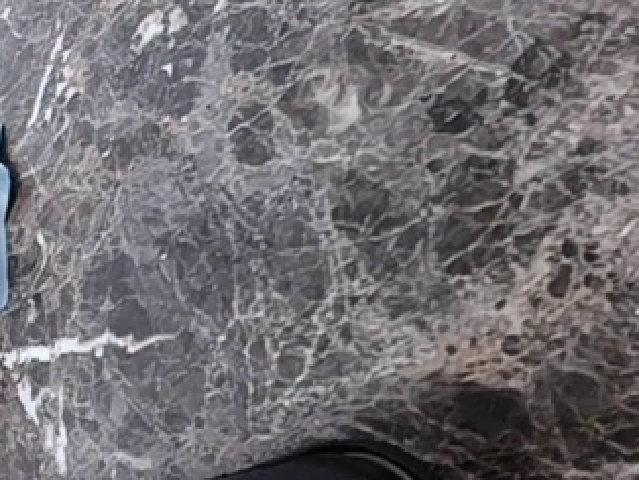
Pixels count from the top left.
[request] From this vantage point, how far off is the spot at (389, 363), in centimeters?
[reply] 13.2 centimeters
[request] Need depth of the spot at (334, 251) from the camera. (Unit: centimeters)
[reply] 14.6 centimeters
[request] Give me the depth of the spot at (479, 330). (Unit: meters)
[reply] 0.121 meters
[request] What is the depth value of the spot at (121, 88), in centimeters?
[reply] 21.5 centimeters
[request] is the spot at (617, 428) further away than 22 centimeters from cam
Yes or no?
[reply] no
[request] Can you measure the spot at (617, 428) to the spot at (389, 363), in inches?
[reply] 1.8 inches
